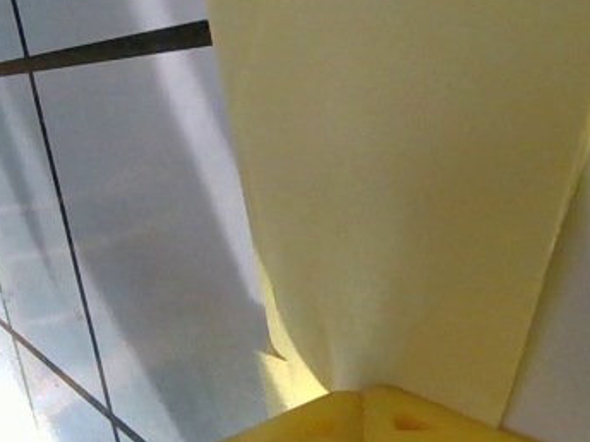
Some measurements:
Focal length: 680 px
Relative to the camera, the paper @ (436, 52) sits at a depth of 0.068 metres.
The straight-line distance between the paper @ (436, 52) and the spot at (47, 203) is 0.152 metres.
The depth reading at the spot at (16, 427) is 0.331 metres.
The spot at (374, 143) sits 0.079 metres from the camera.
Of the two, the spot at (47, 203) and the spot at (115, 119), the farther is the spot at (47, 203).
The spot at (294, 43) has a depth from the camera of 0.085 metres.
